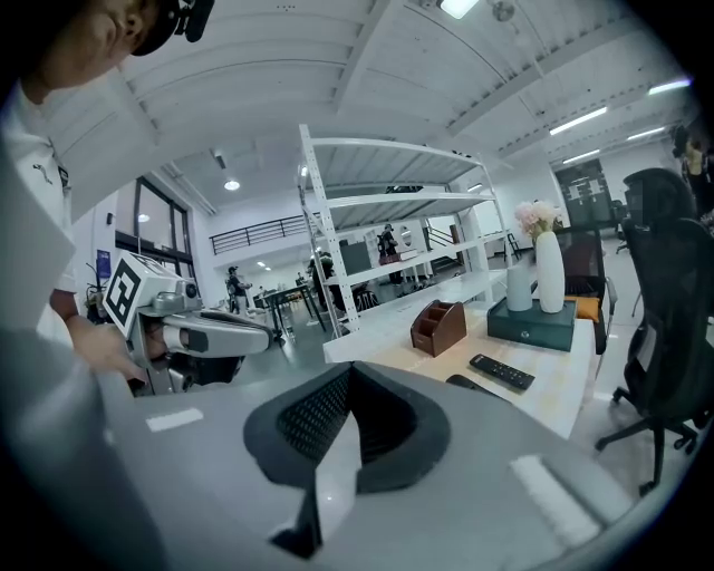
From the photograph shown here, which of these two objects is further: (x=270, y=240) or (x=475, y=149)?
(x=270, y=240)

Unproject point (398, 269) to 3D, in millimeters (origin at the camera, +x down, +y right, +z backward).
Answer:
(-58, 265, -974)

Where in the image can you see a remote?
[501, 371]

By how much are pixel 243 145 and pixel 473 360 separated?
5.344m

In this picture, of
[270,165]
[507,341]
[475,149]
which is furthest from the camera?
[270,165]

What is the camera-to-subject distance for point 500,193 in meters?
3.585

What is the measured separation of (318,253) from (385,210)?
2.155 ft

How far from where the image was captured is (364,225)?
1.557m

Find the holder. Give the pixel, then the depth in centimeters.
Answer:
(437, 327), 44.0 centimeters

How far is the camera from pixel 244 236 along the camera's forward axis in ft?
19.006

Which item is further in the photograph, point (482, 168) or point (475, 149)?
point (475, 149)

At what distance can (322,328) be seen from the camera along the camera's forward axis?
2569mm

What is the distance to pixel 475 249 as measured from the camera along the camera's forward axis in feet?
6.381

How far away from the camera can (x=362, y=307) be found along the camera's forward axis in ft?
8.354

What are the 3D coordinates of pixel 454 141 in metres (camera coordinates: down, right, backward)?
(-2.341, 1.705, -2.122)

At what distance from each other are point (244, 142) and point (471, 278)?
17.347 feet

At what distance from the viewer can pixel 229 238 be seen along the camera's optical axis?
554.4cm

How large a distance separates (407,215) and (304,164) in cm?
108.1

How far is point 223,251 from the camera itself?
5.536 meters
